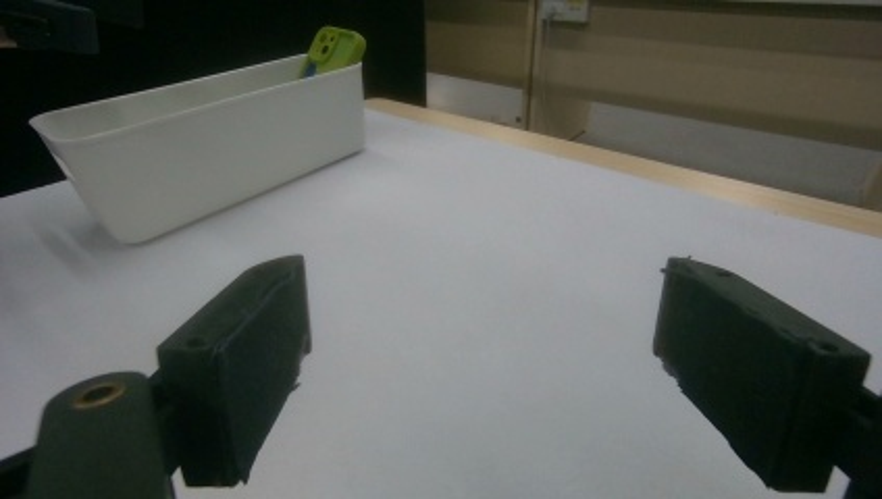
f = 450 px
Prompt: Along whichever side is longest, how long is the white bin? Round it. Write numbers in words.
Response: Twenty-six centimetres.

